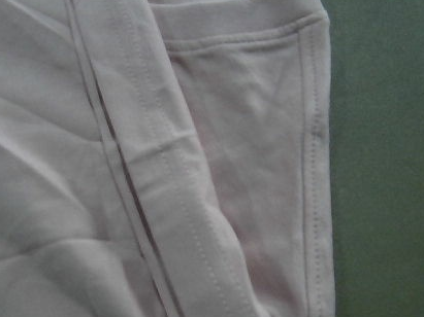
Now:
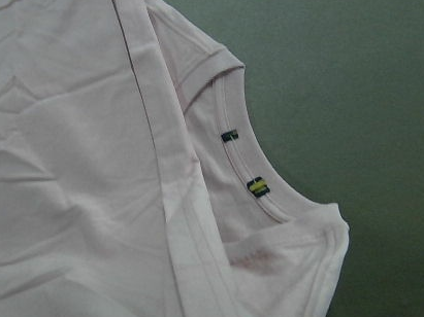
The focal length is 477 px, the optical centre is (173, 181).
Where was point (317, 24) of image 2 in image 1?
out of view
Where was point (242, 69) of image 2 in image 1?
out of view
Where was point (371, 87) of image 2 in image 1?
out of view
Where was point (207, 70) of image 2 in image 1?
out of view
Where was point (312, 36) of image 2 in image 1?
out of view
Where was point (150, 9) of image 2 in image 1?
out of view
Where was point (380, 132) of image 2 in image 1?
out of view
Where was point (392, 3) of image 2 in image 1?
out of view
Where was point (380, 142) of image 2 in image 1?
out of view
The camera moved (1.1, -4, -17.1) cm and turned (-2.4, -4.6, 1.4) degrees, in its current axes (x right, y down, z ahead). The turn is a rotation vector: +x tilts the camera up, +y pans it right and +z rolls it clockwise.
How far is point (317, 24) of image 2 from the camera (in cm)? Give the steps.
In image 1: out of view, so can't triangulate
Depth ≈ 37.6 cm
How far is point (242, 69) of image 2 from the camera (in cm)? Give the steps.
In image 1: out of view, so can't triangulate
Depth ≈ 37.3 cm
